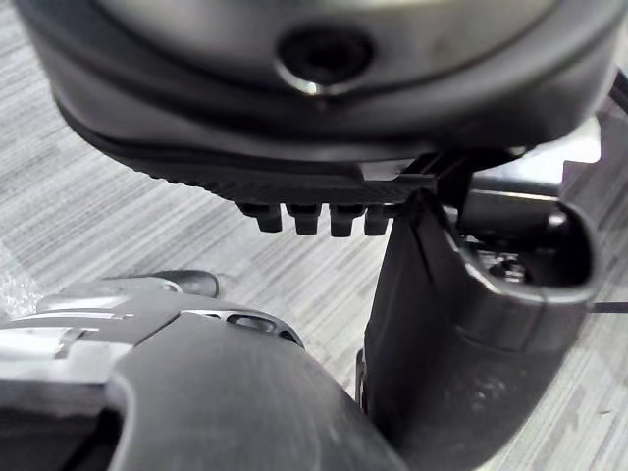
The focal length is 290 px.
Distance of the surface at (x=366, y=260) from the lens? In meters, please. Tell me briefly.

Approximately 0.649 m.

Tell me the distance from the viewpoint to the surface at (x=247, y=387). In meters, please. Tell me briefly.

The depth is 0.071 m.

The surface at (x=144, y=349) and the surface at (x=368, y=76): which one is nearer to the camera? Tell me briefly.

the surface at (x=368, y=76)

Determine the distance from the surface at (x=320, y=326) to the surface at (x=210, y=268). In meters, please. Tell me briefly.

Around 0.248 m.

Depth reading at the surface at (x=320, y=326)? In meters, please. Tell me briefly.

It's 0.608 m away.

